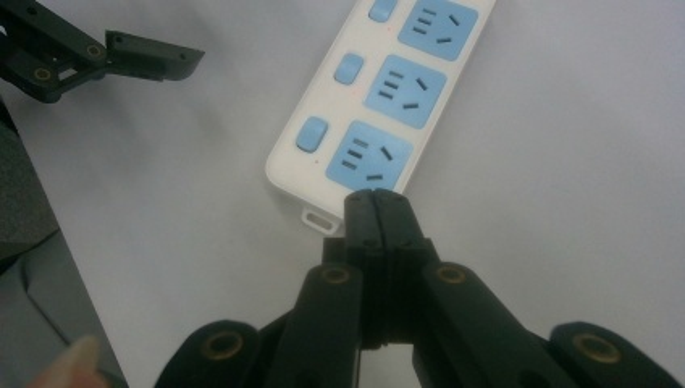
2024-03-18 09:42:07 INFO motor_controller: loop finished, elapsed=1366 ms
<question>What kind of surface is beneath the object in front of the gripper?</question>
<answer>It is a plain, smooth, pale grey or white surface.</answer>
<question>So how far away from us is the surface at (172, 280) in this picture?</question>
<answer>~20.2 cm.</answer>
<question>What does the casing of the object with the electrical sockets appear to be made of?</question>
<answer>White plastic</answer>
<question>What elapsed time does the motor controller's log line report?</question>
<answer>1366 ms</answer>
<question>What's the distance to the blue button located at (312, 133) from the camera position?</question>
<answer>~18.1 cm.</answer>
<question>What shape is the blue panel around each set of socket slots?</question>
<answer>Each panel is a square with rounded corners.</answer>
